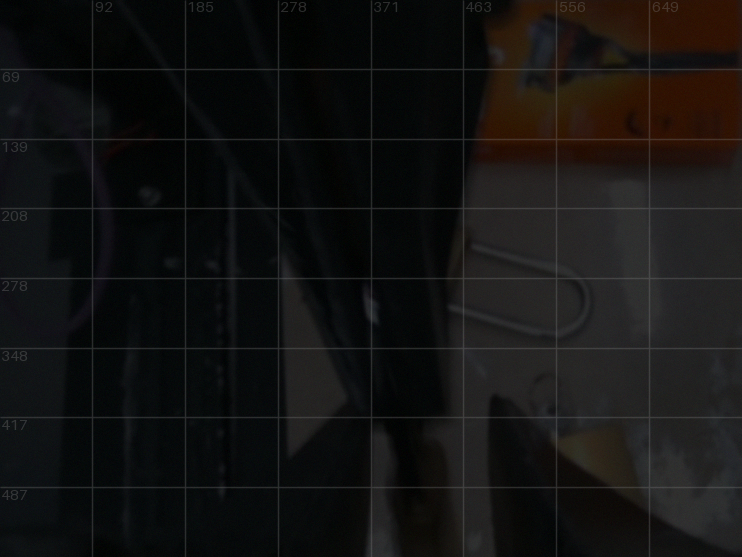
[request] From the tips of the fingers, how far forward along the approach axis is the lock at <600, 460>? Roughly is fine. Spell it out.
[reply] Ten centimetres.
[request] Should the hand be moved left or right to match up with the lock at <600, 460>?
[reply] Right.
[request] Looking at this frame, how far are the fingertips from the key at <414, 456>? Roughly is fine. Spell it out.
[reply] Two centimetres.
